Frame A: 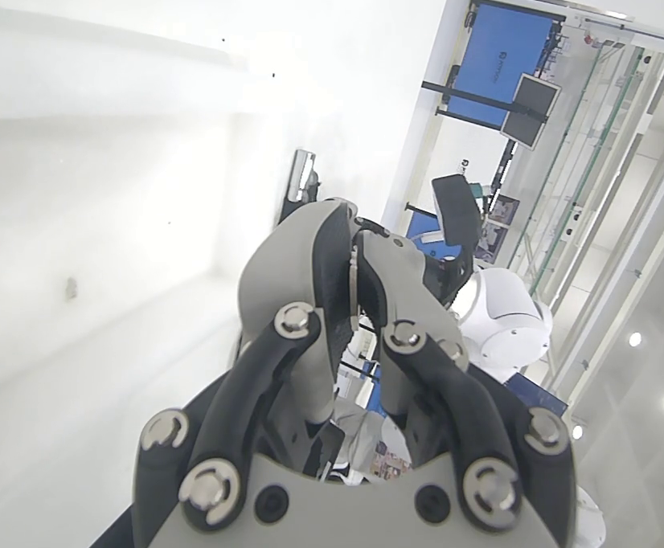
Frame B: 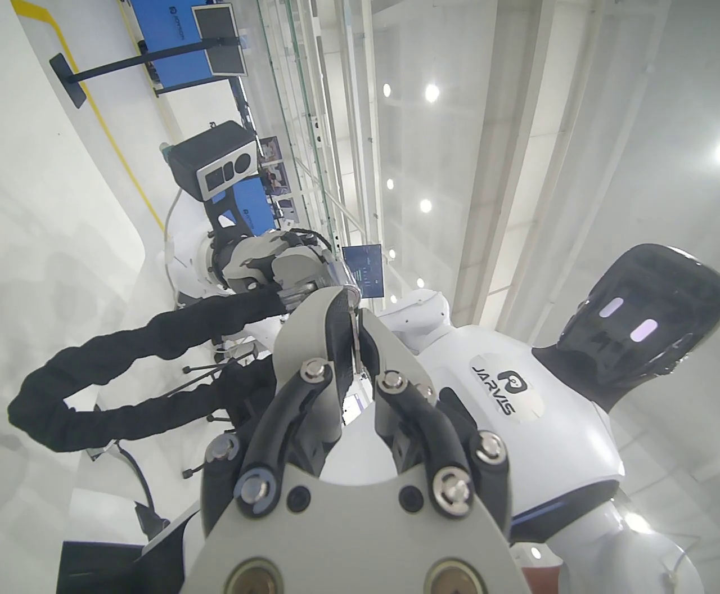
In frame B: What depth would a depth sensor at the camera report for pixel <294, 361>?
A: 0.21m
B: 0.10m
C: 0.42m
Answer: B: 0.10m
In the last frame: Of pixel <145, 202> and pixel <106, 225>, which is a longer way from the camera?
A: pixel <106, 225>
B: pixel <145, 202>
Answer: B: pixel <145, 202>
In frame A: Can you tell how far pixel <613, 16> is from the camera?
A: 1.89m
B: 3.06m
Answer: B: 3.06m
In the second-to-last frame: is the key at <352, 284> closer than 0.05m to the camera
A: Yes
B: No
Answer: B: No
